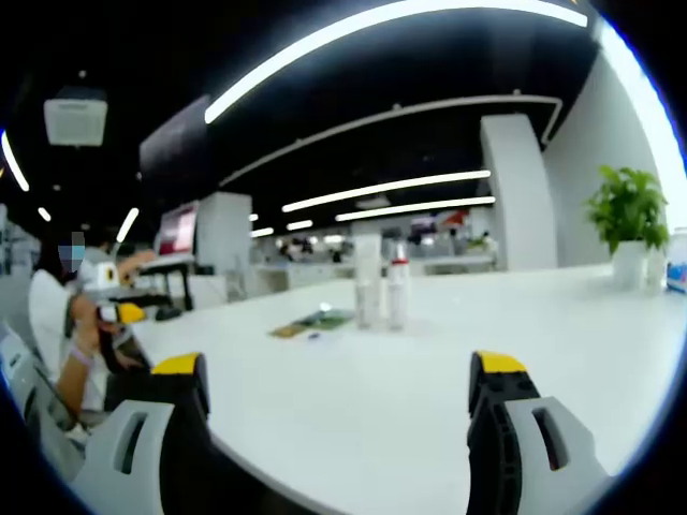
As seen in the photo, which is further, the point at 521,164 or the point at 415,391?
the point at 521,164

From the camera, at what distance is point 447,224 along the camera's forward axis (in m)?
4.61

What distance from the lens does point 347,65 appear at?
1774 millimetres

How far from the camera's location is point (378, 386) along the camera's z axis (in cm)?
22.5

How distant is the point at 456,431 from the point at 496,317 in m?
0.34

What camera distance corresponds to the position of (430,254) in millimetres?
3371

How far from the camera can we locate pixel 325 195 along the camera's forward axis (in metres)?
4.84

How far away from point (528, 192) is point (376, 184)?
10.312ft

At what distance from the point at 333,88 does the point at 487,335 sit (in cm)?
282.9

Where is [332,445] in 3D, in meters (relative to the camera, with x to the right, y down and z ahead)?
(-0.007, 0.151, 0.136)

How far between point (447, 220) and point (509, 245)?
263.4cm

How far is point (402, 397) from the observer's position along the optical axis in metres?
0.20

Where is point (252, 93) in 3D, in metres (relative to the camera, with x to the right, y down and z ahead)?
(-1.062, -1.975, 2.077)

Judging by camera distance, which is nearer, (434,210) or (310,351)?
(310,351)

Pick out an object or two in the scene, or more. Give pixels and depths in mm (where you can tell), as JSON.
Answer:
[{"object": "tall white tube", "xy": [368, 281], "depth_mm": 440}, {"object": "red band", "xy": [399, 261]}]

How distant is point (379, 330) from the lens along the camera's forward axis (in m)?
0.42

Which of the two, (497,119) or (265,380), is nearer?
(265,380)

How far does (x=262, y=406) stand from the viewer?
0.19 meters
